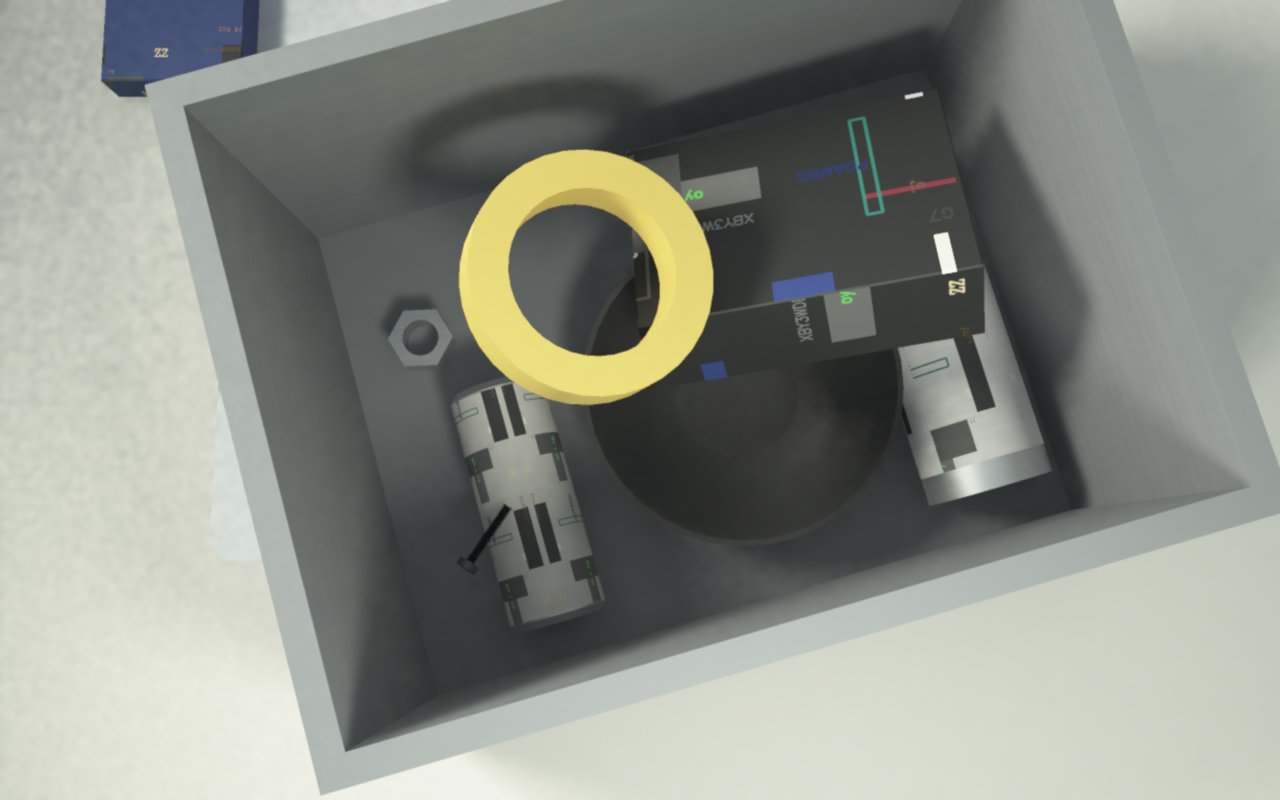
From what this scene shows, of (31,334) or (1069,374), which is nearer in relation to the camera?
(1069,374)

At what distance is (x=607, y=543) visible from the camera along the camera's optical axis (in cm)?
71.8

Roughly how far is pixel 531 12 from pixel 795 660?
38.2 cm

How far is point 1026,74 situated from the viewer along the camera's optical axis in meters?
0.607

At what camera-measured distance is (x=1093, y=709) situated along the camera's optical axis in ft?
2.322

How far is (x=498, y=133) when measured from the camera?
660mm

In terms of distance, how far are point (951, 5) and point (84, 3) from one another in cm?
51.2

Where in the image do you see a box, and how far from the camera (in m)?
(823, 238), 0.595 m

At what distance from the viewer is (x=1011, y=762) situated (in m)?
0.704

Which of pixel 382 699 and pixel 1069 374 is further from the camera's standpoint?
pixel 1069 374

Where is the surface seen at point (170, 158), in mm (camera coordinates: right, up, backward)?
(-195, 100, -525)

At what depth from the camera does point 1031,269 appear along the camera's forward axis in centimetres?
67.4

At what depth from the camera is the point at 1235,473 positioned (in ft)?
1.685

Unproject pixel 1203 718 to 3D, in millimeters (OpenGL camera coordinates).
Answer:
(315, -178, -707)

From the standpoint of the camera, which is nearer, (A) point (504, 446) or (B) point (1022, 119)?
(B) point (1022, 119)

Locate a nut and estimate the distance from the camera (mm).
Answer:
(409, 326), 723 mm

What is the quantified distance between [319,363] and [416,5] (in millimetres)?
250

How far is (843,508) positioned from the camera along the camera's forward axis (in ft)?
2.185

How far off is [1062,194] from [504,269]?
0.271 metres
